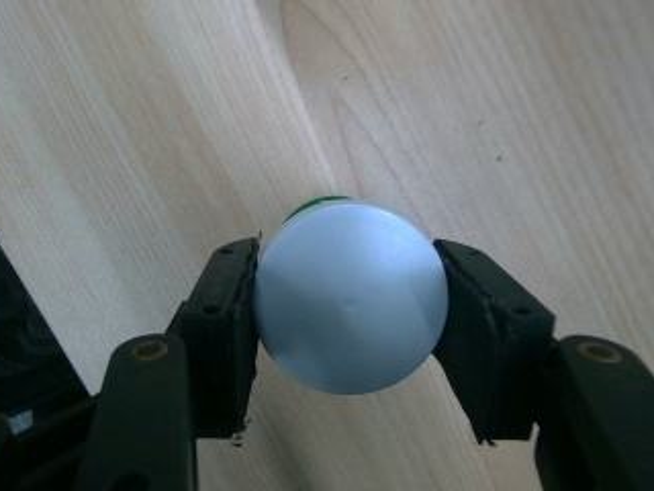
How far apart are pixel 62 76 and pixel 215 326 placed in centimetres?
13.3

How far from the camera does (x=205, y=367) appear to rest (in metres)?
0.071

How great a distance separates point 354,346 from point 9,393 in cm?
31.0

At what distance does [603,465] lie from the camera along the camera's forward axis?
51mm

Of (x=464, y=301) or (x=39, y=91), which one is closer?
(x=464, y=301)

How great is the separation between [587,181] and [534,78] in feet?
0.136

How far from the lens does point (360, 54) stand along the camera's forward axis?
0.155 metres

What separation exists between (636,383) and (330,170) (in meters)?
0.115

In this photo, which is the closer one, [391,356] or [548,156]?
[391,356]

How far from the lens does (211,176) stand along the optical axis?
157 mm

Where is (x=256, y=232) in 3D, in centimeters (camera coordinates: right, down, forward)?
(-2.6, -0.5, 16.0)

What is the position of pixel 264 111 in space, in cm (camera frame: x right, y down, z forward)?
(-2.2, -4.7, 15.5)

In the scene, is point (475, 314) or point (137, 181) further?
point (137, 181)

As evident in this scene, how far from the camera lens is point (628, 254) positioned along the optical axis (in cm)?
16.8

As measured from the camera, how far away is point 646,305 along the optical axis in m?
0.170

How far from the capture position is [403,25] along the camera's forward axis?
0.155 meters

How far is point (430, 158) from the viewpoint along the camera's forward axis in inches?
6.30

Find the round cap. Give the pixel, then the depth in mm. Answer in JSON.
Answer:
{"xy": [348, 297], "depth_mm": 81}
